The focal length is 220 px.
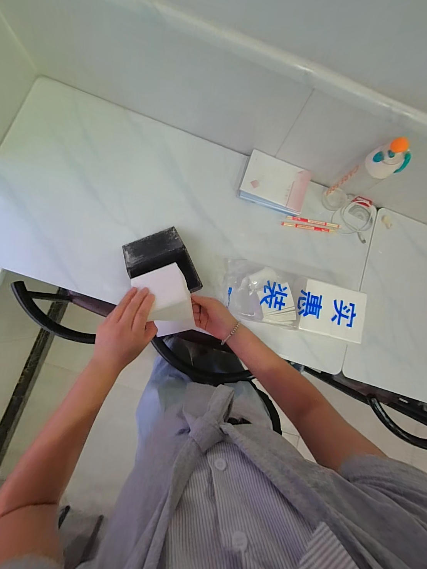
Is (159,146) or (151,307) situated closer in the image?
(151,307)

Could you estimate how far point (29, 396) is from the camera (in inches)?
45.06

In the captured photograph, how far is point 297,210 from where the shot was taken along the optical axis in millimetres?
688

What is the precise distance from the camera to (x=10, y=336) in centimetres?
96.4

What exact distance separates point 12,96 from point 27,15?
0.191m

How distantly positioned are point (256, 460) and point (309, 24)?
87.0 cm

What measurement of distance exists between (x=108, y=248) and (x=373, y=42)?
2.586 ft

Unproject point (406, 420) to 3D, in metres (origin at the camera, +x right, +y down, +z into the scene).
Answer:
(0.818, 0.576, 0.925)

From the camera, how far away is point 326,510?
17.7 centimetres

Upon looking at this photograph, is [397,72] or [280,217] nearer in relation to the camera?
[397,72]

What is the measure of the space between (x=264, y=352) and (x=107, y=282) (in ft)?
1.598

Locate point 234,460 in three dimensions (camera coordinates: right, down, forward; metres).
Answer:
(0.023, 0.194, 0.241)

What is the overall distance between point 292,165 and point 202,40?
400 millimetres

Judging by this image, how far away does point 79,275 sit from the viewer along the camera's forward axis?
628mm

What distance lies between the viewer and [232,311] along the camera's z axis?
0.666 metres

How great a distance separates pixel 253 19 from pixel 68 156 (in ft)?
2.025

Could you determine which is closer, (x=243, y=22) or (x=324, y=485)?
(x=324, y=485)

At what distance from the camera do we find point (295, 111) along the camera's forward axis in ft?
1.917

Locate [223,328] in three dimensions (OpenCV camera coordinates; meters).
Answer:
(0.021, 0.092, 0.456)

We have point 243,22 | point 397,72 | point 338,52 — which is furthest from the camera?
point 243,22

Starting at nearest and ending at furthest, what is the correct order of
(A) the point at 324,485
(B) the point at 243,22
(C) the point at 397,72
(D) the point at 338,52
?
(A) the point at 324,485, (C) the point at 397,72, (D) the point at 338,52, (B) the point at 243,22

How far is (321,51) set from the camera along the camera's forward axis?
531mm

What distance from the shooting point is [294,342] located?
67.7 cm
